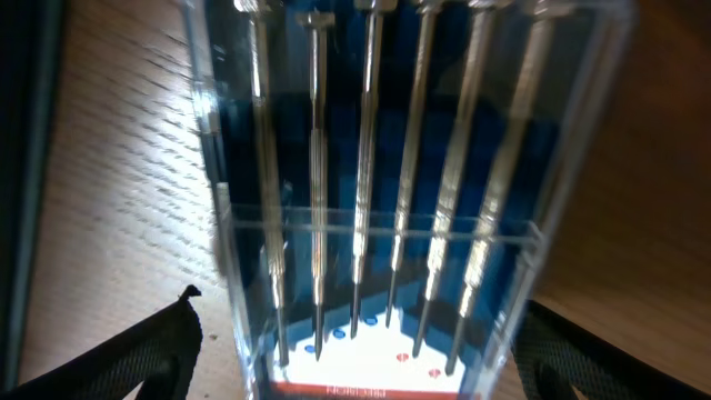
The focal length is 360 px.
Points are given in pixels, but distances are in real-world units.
- the spot at (319, 59) ↔ the spot at (288, 226) distance: 4.1 centimeters.
- camera-to-spot at (319, 59) distance: 7.2 centimeters.
- camera-to-spot at (178, 99) distance: 8.0 centimeters.
- est. distance the spot at (178, 99) to the spot at (307, 61): 3.1 centimeters.
